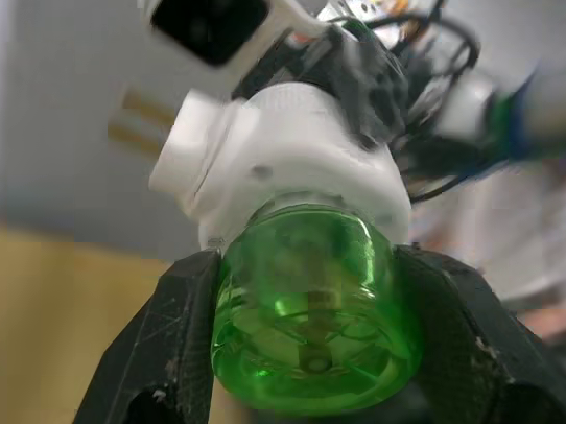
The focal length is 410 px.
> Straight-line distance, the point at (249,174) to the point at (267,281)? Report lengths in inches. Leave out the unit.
1.4
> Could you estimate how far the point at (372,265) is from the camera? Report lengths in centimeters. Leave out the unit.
8.2
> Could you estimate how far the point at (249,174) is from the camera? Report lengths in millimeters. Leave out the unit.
106
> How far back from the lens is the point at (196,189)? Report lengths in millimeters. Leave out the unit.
115
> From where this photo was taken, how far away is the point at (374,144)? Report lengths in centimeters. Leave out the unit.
11.8
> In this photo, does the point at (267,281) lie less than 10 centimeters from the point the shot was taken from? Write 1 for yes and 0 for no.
1
